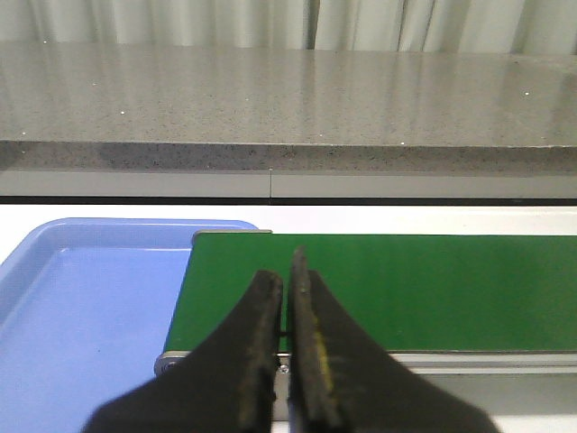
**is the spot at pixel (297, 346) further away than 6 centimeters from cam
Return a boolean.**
True

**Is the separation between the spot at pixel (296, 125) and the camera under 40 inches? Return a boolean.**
True

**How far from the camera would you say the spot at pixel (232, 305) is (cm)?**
Around 36 centimeters

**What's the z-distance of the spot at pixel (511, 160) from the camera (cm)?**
Around 60 centimeters

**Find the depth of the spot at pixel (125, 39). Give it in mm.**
Around 1122 millimeters

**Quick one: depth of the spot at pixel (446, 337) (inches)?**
Around 13 inches

